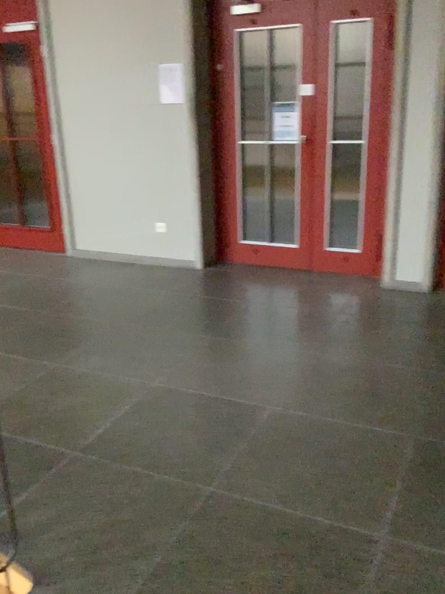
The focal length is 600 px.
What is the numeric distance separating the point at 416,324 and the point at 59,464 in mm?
2449

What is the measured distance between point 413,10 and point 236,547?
3.57 metres

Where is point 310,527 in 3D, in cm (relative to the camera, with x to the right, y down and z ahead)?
(32, 82, 220)

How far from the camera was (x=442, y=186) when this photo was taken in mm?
4339

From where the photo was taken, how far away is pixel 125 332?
3.96 metres

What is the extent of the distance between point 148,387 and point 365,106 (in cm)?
274

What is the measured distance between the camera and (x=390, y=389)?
313 centimetres

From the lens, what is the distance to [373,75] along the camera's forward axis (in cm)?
440

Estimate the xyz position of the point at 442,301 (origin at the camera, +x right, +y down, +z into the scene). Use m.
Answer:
(1.57, 0.03, 4.34)

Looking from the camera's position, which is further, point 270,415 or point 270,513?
point 270,415

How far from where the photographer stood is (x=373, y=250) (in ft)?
15.8

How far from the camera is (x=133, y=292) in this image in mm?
4702

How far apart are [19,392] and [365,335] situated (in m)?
2.09

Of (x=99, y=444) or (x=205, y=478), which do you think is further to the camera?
(x=99, y=444)

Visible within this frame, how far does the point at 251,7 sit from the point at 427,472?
375cm

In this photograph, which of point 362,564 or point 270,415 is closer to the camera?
point 362,564

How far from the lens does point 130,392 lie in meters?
3.20

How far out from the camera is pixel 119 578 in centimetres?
199

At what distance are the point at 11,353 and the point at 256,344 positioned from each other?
1517 millimetres

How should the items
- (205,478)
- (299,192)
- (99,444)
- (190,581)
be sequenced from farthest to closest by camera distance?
(299,192)
(99,444)
(205,478)
(190,581)

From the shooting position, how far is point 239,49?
4.84 m

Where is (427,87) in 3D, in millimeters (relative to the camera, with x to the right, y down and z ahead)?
(1423, -1453, 4146)

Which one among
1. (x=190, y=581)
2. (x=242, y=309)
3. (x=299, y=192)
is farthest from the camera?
(x=299, y=192)
